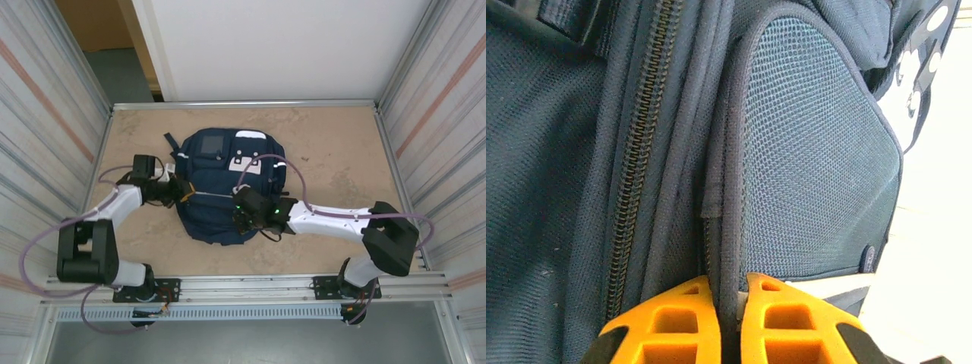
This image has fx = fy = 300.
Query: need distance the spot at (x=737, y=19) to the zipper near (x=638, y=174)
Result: My estimate is 5 centimetres.
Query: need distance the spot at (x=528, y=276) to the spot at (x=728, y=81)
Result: My estimate is 9 centimetres.
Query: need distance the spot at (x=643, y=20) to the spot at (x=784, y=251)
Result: My estimate is 9 centimetres.
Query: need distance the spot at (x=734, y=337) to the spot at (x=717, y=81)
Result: My estimate is 6 centimetres.
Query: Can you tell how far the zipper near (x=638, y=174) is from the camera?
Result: Roughly 8 centimetres from the viewpoint.
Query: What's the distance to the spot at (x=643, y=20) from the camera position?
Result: Approximately 7 centimetres.
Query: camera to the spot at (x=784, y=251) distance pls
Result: I'd estimate 12 centimetres.
